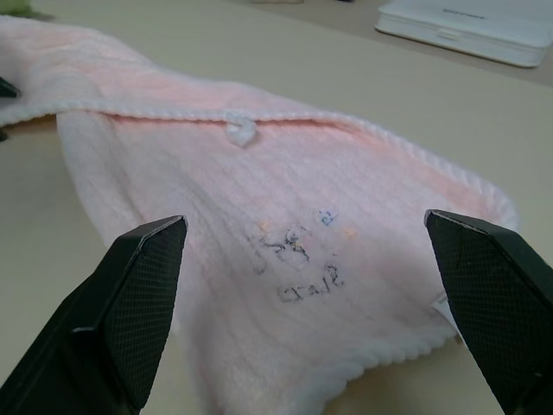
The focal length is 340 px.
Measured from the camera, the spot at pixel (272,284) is 15.0 cm away.
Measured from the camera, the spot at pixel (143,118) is 24.9 cm away.
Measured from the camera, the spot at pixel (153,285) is 7.7 cm away.
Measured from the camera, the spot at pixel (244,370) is 12.1 cm away.
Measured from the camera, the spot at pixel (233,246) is 16.3 cm away.
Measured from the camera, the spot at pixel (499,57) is 36.8 cm away.
